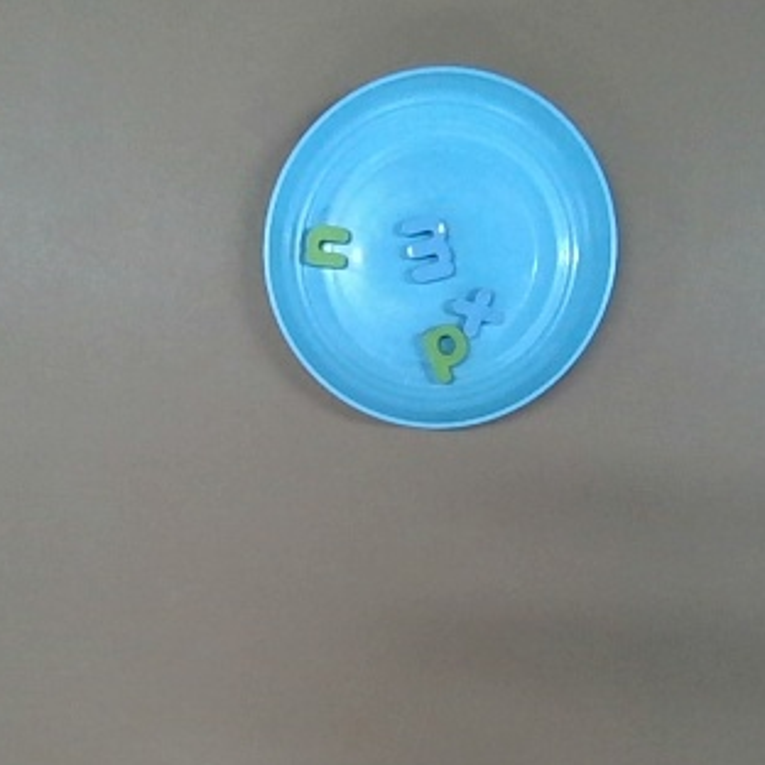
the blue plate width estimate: 20 cm
